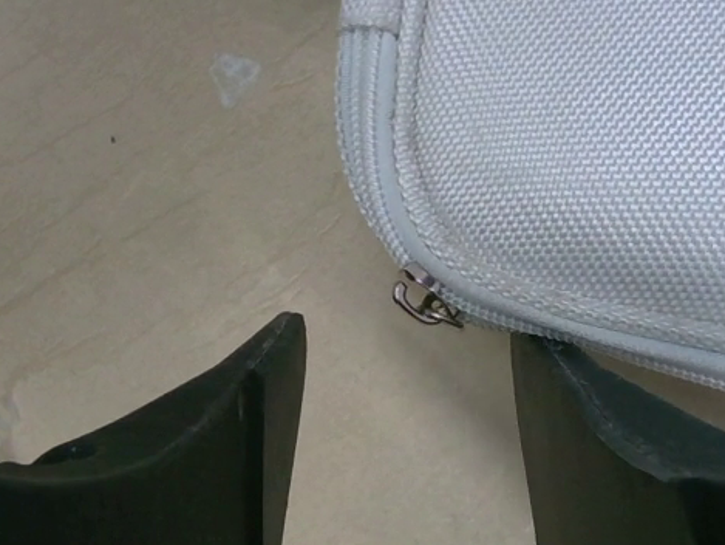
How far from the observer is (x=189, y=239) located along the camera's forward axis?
0.23m

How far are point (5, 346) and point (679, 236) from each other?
229mm

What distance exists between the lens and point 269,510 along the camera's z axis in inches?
4.44

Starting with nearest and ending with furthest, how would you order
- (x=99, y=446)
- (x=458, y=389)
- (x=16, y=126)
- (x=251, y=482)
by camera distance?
(x=99, y=446)
(x=251, y=482)
(x=458, y=389)
(x=16, y=126)

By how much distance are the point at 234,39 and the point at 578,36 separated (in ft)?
0.44

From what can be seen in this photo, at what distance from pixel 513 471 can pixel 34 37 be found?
214 millimetres

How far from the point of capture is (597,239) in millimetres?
112

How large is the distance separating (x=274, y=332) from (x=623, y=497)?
0.253ft

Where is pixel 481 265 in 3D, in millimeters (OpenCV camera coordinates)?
(22, -1, 121)

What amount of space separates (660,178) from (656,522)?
65mm

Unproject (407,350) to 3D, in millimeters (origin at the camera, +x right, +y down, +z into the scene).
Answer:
(15, 25, 217)

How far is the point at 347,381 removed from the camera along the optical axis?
22.2 cm

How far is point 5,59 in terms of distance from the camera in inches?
9.25

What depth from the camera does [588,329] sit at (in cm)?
11.7

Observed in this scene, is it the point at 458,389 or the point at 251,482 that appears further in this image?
the point at 458,389

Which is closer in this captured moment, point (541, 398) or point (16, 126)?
point (541, 398)

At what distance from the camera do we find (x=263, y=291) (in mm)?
225

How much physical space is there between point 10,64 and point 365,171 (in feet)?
0.56

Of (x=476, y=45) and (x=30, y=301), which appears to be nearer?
(x=476, y=45)

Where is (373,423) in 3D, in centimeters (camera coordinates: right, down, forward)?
(0.4, 4.9, 22.2)

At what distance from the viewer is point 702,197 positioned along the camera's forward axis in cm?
10.6

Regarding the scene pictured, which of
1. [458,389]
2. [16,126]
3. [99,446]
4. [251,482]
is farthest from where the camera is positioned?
[16,126]

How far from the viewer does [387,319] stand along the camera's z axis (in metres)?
0.22
